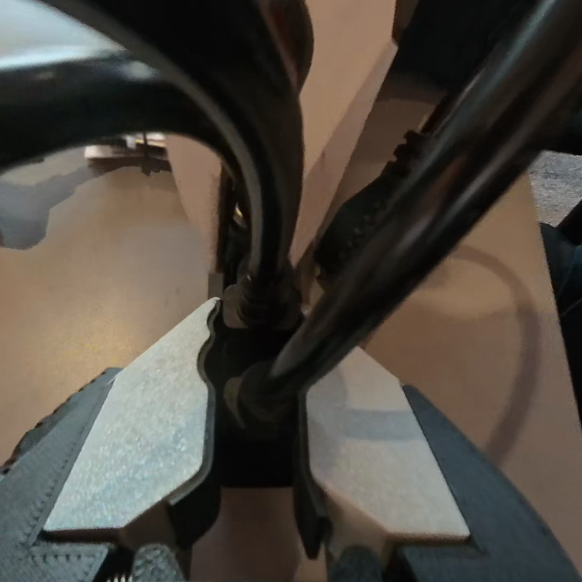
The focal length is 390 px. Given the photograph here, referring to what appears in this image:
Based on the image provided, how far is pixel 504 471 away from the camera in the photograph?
0.552 feet

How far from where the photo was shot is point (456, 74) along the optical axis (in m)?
0.260

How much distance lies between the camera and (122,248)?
0.187 meters

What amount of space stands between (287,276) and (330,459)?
45 millimetres

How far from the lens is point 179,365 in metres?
0.096

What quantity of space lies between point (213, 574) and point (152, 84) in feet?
0.507

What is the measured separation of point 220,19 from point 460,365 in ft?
0.593

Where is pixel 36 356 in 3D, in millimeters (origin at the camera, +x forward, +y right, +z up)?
(157, -109, -28)

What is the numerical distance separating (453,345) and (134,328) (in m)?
0.149

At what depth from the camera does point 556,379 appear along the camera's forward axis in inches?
7.60

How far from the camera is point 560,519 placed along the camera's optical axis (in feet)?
0.533

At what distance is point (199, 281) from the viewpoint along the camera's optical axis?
18.6cm

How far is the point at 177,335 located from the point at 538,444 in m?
0.167

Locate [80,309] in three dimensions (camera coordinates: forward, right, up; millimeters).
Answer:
(170, -95, -9)

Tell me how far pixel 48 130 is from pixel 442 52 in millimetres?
262

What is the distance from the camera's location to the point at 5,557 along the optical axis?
51 mm

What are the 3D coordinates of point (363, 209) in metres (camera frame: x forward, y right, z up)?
(0.187, 0.032, 0.035)

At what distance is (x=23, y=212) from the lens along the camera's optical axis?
0.187 meters
